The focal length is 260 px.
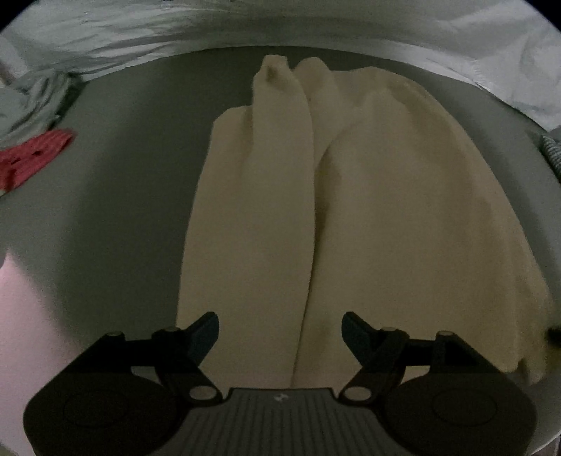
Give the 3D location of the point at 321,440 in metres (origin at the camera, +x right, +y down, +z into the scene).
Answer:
(0.008, 0.042, 0.042)

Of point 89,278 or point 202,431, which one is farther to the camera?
point 89,278

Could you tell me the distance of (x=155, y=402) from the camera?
49 mm

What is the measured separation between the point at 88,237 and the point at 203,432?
266 mm

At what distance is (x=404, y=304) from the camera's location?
19.1cm

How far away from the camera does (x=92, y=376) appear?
0.053m

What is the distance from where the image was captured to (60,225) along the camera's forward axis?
228 millimetres

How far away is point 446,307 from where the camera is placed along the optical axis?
0.191 meters

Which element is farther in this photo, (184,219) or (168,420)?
(184,219)

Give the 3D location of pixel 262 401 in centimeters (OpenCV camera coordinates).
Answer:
(-0.5, 4.0, 5.6)

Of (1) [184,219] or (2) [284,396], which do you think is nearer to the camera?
(2) [284,396]

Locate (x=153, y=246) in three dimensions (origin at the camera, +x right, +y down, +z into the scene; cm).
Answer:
(-12.1, 0.6, 22.4)

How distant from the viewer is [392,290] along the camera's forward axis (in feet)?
0.643

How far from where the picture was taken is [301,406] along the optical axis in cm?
5.4

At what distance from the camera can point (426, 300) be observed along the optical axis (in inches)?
7.59

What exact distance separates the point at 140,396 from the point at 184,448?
0.022 meters

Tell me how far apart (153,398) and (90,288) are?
0.705 feet

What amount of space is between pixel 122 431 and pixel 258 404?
3.4cm

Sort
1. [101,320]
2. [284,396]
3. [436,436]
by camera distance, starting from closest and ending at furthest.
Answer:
[436,436] < [284,396] < [101,320]

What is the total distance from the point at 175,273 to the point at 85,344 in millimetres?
119

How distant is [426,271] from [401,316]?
5.0cm

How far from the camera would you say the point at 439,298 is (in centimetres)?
19.4

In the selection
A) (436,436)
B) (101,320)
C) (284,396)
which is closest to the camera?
(436,436)
